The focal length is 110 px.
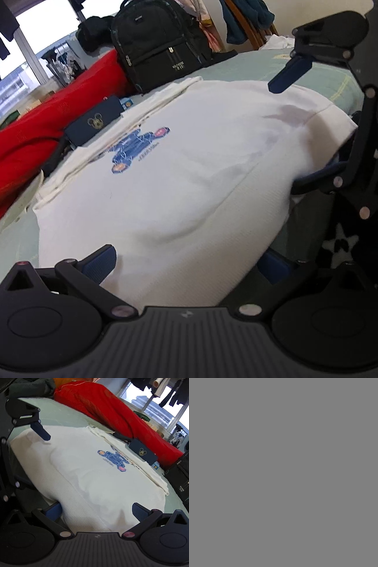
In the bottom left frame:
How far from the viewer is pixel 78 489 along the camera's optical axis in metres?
0.174

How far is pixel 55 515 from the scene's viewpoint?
0.352 feet

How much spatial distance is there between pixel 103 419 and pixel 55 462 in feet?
2.532

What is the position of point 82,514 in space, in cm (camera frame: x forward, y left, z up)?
(14.5, 1.7, -6.0)

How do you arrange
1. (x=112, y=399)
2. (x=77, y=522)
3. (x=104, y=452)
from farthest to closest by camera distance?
(x=112, y=399), (x=104, y=452), (x=77, y=522)

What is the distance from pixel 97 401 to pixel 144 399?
212.2 centimetres

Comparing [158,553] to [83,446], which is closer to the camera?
[158,553]

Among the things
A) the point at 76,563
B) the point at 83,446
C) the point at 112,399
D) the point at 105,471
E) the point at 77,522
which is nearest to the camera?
the point at 76,563

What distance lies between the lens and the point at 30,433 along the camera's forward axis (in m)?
0.216

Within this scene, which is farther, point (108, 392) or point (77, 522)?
point (108, 392)

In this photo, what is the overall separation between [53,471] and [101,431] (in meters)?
0.386

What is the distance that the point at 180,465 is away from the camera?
58.3 cm

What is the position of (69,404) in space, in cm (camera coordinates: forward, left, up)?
(82.9, 23.2, 62.1)

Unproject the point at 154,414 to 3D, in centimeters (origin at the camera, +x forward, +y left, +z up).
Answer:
(208.4, -145.7, 146.0)

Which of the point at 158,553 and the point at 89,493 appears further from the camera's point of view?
the point at 89,493

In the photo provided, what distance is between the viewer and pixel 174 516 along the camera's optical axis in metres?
0.065

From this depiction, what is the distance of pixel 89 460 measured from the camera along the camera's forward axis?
25.5cm

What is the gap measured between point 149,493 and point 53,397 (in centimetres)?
119.2

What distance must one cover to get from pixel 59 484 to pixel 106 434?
0.459 m

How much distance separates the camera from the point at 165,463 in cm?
73.2

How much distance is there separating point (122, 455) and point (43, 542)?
396 millimetres

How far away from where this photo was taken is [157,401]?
189.7 cm

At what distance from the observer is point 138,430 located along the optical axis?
0.742 m
